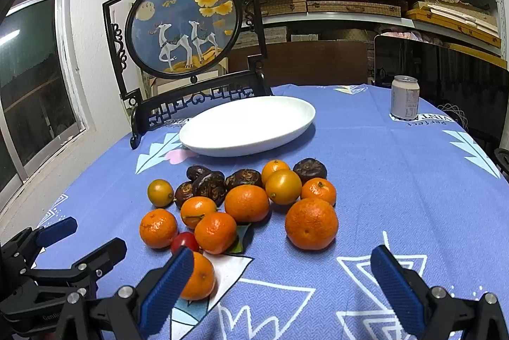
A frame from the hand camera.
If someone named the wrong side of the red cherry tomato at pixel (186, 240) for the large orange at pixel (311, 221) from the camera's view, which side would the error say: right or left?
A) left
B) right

A

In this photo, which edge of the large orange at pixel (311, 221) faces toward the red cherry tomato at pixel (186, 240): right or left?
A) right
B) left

B

